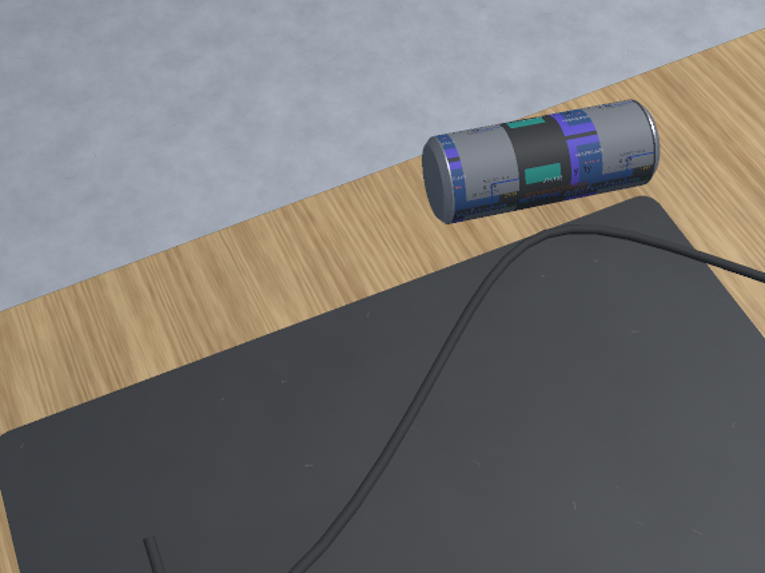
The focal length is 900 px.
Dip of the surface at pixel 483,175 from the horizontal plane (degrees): 42
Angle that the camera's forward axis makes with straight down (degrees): 33
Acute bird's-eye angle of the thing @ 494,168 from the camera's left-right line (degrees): 15
